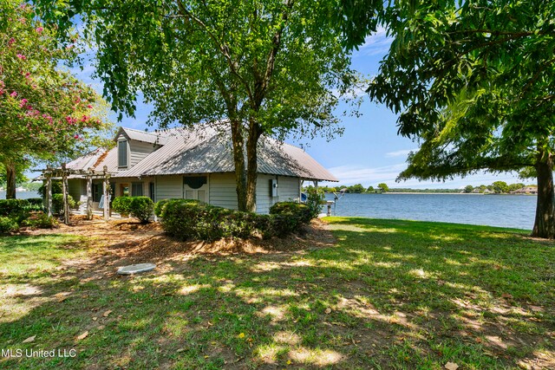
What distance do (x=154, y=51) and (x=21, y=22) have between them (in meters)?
7.35

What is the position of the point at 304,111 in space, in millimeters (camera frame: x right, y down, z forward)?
(997, -2692, 9547)

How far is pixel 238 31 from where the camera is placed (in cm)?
746

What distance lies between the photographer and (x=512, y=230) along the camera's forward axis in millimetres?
13734

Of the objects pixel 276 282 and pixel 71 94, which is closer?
pixel 276 282

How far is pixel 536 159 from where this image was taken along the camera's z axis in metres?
10.5

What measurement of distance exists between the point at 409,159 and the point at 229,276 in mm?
12409

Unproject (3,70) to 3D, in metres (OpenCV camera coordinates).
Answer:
(-9.14, -3.81, 8.70)

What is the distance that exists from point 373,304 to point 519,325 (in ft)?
6.01

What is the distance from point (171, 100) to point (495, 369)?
10179mm

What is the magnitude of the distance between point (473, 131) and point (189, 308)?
7642 millimetres

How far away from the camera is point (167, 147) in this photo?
1750 cm

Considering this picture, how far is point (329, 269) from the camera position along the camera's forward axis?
601 centimetres

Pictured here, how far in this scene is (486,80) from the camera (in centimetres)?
387

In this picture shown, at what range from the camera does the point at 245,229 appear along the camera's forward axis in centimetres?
820

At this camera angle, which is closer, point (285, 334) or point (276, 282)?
point (285, 334)

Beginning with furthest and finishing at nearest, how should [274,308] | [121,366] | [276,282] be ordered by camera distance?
[276,282]
[274,308]
[121,366]

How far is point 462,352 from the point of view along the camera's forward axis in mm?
2881

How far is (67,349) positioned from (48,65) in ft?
35.1

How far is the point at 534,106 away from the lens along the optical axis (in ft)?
15.6

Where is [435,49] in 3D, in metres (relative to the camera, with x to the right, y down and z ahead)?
(2.11, -1.80, 3.49)

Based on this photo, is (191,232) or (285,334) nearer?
(285,334)

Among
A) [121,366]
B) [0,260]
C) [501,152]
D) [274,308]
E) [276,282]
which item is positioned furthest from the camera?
[501,152]
